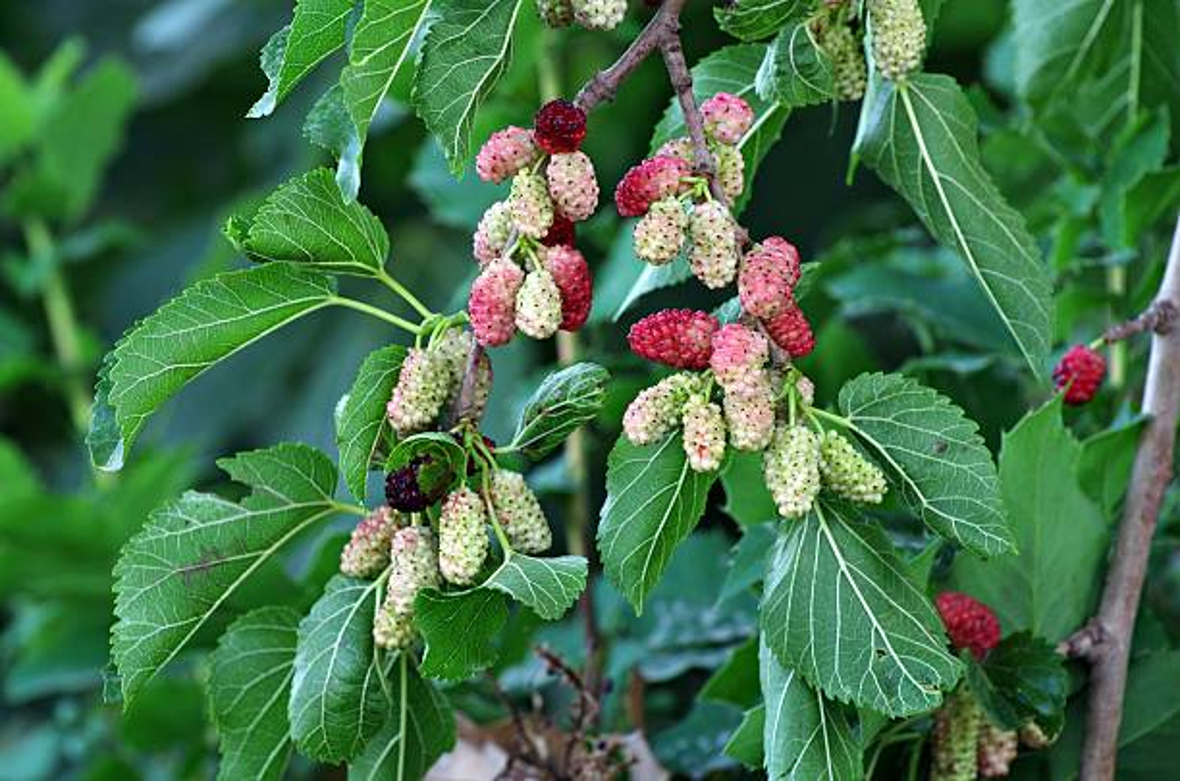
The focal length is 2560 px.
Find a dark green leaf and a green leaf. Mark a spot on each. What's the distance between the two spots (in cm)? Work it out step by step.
Dark green leaf: pixel (648, 511), depth: about 66.6 cm
Green leaf: pixel (957, 197), depth: about 70.7 cm
Offset across the image: about 12.1 cm
Depth offset = 70.7 - 66.6 = 4.1 cm
Total distance = sqrt(offset across the image^2 + depth offset^2) = sqrt(12.1^2 + 4.1^2) = 12.8 cm
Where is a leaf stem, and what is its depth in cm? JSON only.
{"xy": [376, 313], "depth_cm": 70.1}
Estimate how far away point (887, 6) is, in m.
0.685
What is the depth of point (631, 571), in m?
0.665
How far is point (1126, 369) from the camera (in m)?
0.908
